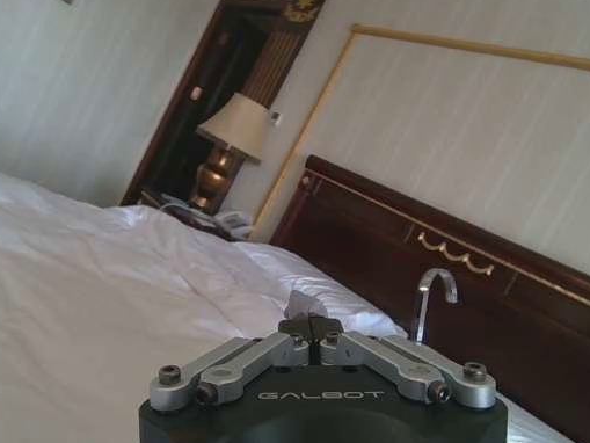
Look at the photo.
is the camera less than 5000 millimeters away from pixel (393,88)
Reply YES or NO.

YES

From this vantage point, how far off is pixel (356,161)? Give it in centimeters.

about 246.9 centimeters

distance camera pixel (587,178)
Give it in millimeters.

about 1784 millimeters

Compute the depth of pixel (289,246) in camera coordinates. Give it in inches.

about 100.3 inches

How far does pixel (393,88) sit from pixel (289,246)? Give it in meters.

about 1.019 meters

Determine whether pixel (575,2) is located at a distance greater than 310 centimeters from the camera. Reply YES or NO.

NO

